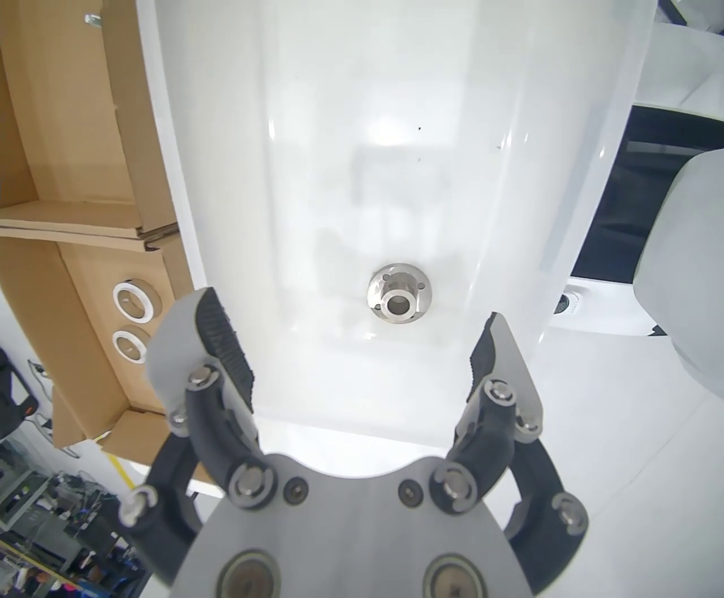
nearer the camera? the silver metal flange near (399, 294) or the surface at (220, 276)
silver metal flange near (399, 294)
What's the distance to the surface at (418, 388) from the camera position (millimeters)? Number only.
293
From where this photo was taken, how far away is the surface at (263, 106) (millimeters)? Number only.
190
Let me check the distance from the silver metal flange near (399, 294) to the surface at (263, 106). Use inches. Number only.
6.7
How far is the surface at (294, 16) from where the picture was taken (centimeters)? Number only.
16.2
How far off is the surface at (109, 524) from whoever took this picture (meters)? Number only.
2.418
